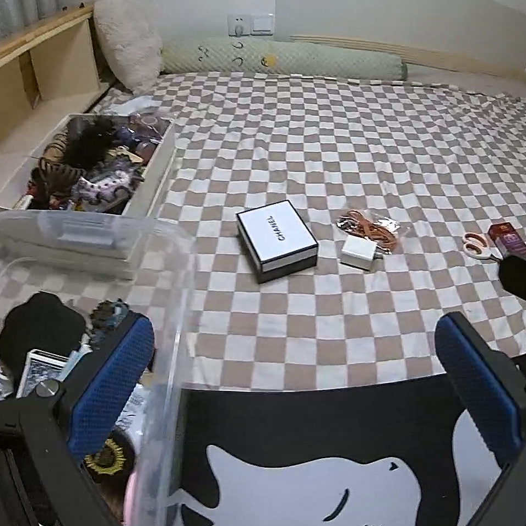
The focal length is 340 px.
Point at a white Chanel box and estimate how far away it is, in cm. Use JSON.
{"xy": [281, 245], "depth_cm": 48.3}
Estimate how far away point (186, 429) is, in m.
0.312
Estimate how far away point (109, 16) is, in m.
0.736
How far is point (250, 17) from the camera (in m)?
1.061
